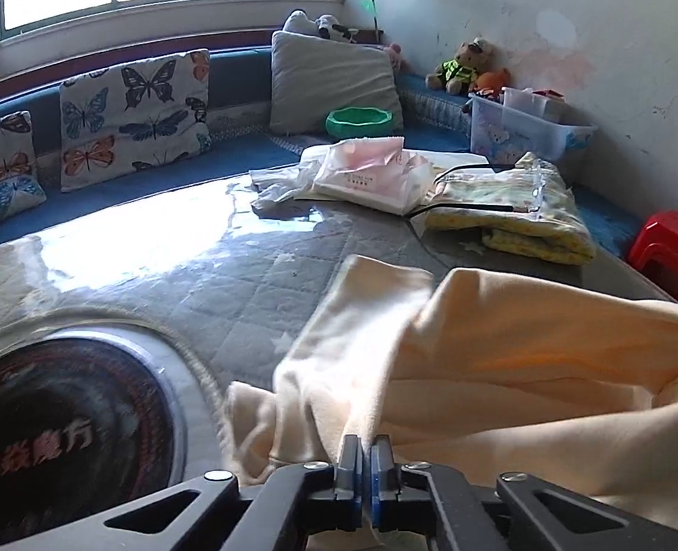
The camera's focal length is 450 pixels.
[request] In this picture, how far from the camera is the grey quilted table at x=242, y=275? Round it.
[reply] 39 centimeters.
[request] Give me the range from the camera to the folded yellow cloth at x=519, y=208. Round it.
[reply] 45 centimeters.
[request] Distance of the grey quilted table at x=242, y=275 relative to the folded yellow cloth at x=519, y=208? Round it.
[reply] 29 centimeters.
[request] Can you measure pixel x=141, y=343 to the pink bag at x=369, y=175? Round it.
[reply] 30 centimeters.
[request] Which sits in front relative to the camera, the round black hob at x=37, y=443 or the pink bag at x=369, y=175?
[reply] The round black hob.
[request] Which sits in front relative to the camera, pixel x=141, y=343 or pixel x=654, y=239?
[reply] Pixel x=141, y=343.
